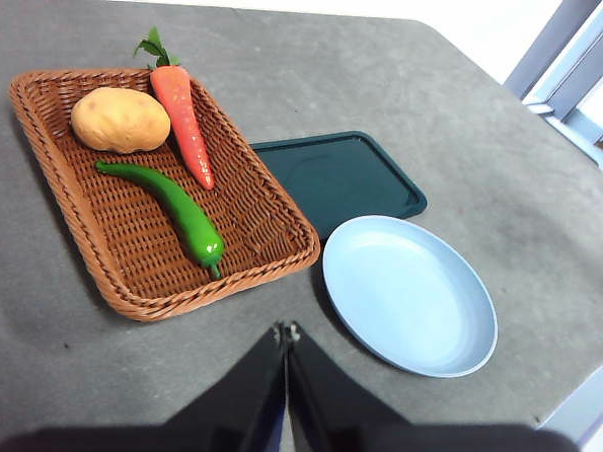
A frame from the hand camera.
If you faced the camera, which of your ears, right or left, would be farther from the rounded yellow-orange potato?
(A) left (B) right
Answer:
(A)
After a quarter turn clockwise of the image, which of the rounded yellow-orange potato or the glossy dark-green elongated pepper at (164,208) lies closer to the right edge?
(A) the rounded yellow-orange potato (B) the glossy dark-green elongated pepper
Answer:
(A)
Which side edge, left or right, could the glossy dark-green elongated pepper at (164,208) reach only after the longer sideways trip?
(A) left (B) right
Answer:
(B)
